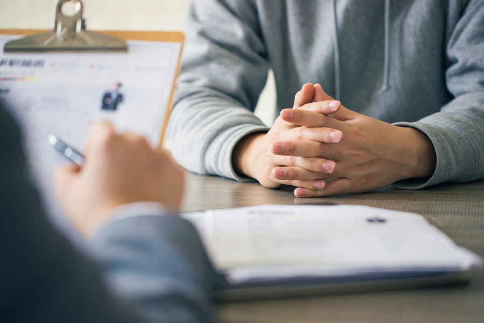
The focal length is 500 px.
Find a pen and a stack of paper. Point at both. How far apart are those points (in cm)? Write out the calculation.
Pen: at (66, 150), depth ≈ 45.5 cm
Stack of paper: at (324, 244), depth ≈ 42.8 cm
Difference across the image ≈ 24.5 cm
Depth difference = 45.5 − 42.8 = 2.7 cm
Total distance = √(difference across the image² + depth difference²) = √(24.5² + 2.7²) = 24.6 cm
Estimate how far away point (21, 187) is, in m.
0.326
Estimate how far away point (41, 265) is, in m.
0.319
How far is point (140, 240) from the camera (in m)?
0.361
